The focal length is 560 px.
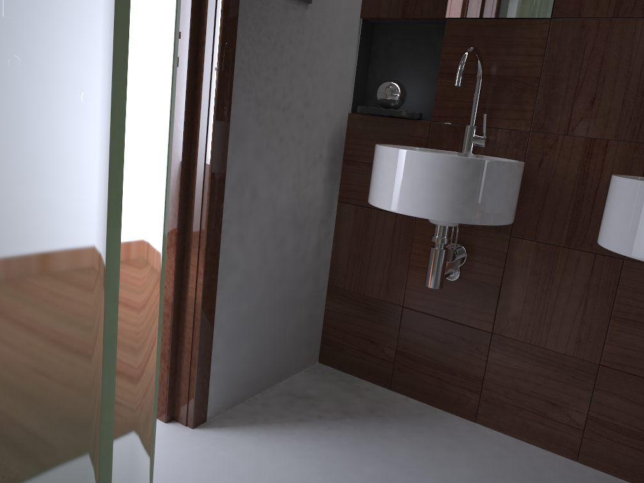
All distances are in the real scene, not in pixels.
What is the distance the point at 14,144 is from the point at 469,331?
170 centimetres

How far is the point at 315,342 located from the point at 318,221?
481 mm

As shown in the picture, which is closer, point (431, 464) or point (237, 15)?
point (237, 15)

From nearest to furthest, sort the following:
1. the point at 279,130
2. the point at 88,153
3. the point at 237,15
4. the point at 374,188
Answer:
the point at 88,153 < the point at 237,15 < the point at 374,188 < the point at 279,130

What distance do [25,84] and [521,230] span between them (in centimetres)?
161

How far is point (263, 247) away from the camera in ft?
5.73

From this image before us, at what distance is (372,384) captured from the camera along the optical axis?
2060 millimetres

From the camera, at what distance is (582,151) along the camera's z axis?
62.9 inches

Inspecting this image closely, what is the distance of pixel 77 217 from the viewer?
345 millimetres

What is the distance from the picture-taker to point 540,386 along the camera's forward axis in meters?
1.74

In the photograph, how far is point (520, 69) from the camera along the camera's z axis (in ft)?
5.46

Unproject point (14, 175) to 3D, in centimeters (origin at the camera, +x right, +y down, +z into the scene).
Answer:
(-17, -4, 31)

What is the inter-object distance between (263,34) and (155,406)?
1.31 meters

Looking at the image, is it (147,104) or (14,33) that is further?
(147,104)

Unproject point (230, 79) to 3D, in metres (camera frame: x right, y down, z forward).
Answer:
(-0.24, -0.42, 1.48)

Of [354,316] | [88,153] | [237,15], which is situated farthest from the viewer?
[354,316]

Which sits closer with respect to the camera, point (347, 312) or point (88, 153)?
point (88, 153)

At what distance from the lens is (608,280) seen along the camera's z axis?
5.25 ft

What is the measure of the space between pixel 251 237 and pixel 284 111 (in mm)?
388

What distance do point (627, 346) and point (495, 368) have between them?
39 centimetres

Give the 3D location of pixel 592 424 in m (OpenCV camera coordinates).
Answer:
(0.80, 0.54, 1.67)

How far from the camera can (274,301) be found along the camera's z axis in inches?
73.2

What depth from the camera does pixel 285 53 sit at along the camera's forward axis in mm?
1640
